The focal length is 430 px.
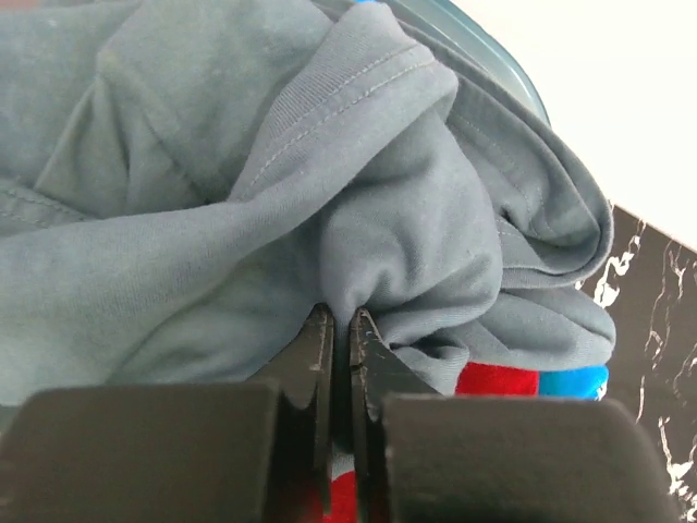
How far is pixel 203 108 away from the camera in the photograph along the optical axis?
0.13m

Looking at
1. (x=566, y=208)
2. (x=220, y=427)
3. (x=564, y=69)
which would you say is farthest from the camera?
(x=564, y=69)

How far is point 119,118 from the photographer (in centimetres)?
12.7

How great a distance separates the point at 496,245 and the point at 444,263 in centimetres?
2.2

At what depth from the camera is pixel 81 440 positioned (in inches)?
1.27

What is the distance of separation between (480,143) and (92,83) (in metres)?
0.13

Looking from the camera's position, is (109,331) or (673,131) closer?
(109,331)

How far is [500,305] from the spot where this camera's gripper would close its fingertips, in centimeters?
5.6

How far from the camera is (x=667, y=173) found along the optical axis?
1.003 feet

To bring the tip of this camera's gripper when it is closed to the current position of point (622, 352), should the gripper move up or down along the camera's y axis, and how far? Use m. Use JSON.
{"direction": "down", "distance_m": 0.053}

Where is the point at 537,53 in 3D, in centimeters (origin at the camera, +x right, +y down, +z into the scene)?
(11.1, -12.5, 24.8)

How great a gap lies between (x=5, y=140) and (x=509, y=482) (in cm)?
15.9

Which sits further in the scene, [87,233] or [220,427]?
[87,233]

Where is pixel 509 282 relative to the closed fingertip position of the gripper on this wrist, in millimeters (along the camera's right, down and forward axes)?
(58, -13, 1)

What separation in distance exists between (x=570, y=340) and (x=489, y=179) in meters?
0.07

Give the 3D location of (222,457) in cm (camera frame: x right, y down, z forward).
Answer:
(-1.1, 1.7, 3.7)

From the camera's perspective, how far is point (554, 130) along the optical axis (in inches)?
12.01

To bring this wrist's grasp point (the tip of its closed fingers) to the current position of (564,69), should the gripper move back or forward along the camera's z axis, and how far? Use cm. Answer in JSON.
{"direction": "forward", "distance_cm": 10.2}

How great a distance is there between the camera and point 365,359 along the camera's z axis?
0.325 ft

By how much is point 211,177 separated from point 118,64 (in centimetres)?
4.0

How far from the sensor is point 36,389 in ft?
0.39

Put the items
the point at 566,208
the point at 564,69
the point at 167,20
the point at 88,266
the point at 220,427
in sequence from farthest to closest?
the point at 564,69 > the point at 566,208 > the point at 167,20 > the point at 88,266 > the point at 220,427

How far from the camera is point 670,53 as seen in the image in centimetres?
21.8

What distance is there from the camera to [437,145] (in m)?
0.13

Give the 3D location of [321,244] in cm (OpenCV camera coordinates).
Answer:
(-0.9, -0.6, 12.8)

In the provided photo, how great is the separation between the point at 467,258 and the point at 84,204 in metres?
0.12
